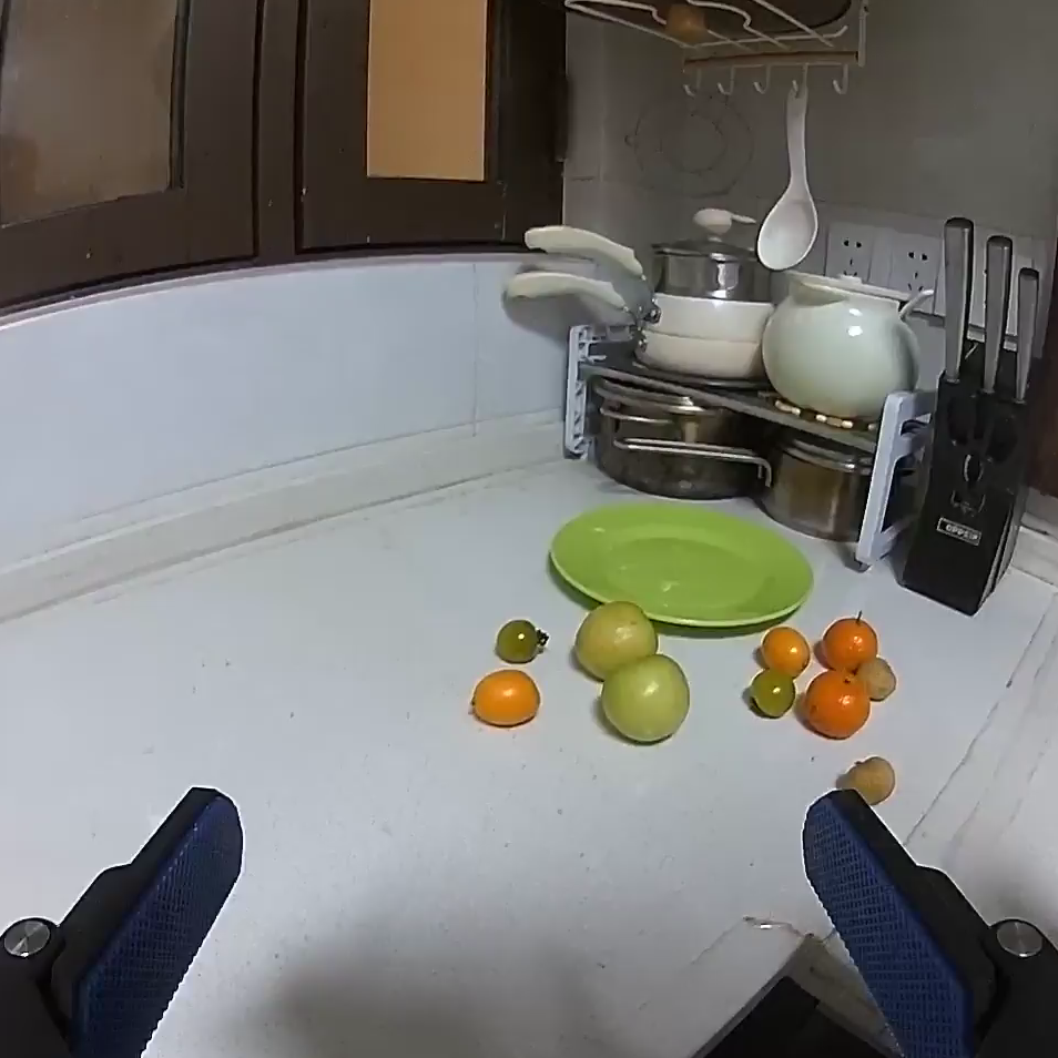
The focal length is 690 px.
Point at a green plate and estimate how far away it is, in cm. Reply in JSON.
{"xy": [693, 565], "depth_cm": 58.5}
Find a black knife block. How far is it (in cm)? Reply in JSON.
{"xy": [970, 510], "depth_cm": 50.3}
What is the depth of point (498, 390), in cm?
76.6
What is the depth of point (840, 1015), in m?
0.249
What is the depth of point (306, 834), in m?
0.320
